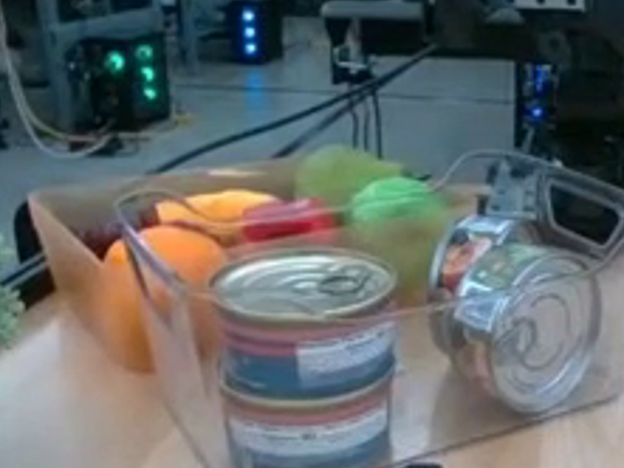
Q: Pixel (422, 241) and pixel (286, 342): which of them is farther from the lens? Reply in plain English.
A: Pixel (422, 241) is further away.
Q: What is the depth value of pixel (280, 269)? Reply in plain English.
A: About 0.451 m.
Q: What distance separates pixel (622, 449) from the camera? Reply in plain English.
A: Somewhere near 0.429 m.
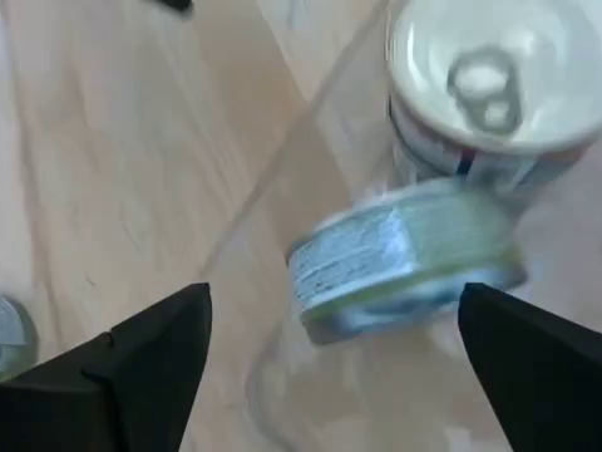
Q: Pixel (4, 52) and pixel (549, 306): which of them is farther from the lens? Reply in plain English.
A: Pixel (4, 52) is further away.
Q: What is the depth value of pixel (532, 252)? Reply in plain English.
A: About 0.192 m.
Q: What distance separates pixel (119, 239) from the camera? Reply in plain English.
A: Somewhere near 0.240 m.
